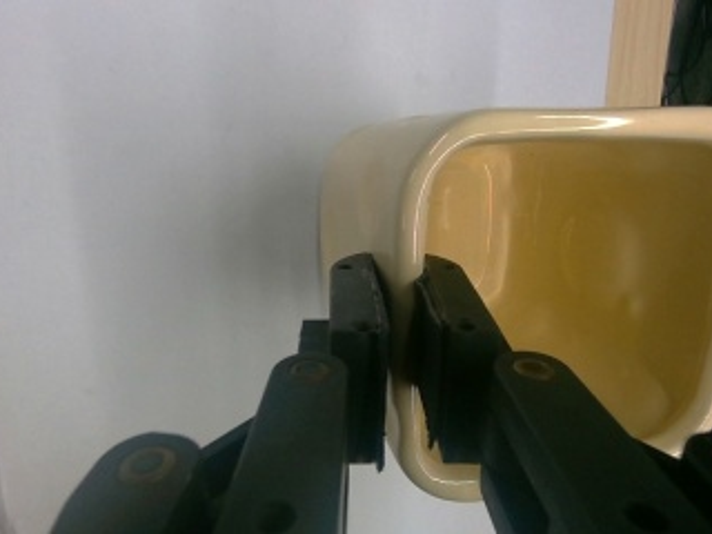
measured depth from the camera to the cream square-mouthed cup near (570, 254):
0.19 metres
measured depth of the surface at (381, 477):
0.26 metres
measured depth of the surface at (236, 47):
0.19 metres
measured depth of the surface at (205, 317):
0.20 metres
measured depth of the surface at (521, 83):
0.27 metres
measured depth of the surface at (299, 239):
0.22 metres
